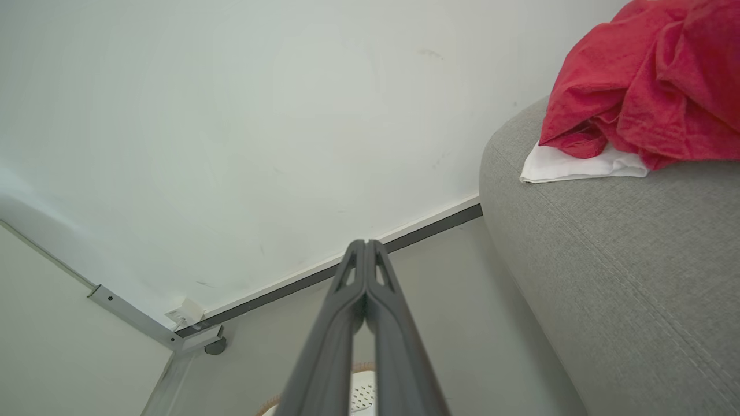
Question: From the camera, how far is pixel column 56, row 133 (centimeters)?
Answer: 62.9 cm

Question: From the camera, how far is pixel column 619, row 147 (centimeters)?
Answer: 22.7 cm

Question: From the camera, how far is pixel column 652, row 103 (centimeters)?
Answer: 18.3 cm

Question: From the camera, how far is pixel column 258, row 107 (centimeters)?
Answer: 60.9 cm

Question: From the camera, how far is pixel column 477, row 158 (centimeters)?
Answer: 68.2 cm

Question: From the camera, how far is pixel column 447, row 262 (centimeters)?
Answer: 72.3 cm

